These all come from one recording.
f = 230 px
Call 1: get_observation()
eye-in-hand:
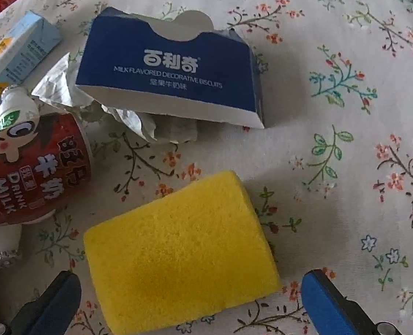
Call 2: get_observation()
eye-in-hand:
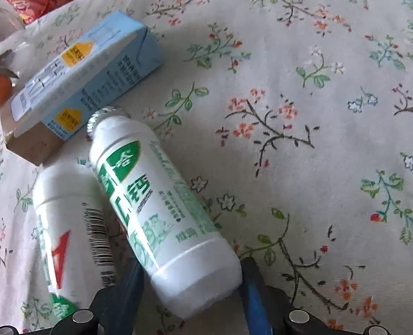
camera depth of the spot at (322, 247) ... 106 millimetres.
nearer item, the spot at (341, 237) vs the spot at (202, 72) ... The spot at (341, 237).
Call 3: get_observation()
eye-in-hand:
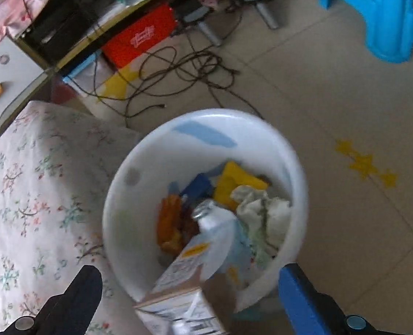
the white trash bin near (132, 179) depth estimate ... 252 millimetres.
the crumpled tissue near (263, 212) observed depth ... 258 millimetres.
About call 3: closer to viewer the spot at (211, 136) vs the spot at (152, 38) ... The spot at (211, 136).
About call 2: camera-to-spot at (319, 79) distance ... 132 millimetres.
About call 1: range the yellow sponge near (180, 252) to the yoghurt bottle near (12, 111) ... 158 millimetres.
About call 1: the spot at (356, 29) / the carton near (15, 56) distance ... 291 millimetres.
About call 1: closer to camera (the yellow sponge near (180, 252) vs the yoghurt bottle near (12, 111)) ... The yellow sponge.
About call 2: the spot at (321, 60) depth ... 135 millimetres.
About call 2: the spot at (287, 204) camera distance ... 117 millimetres.
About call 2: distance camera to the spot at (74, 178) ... 116 millimetres.
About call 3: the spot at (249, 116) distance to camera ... 221 millimetres.
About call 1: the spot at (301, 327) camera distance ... 119 millimetres.
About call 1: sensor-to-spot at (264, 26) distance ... 161 millimetres.
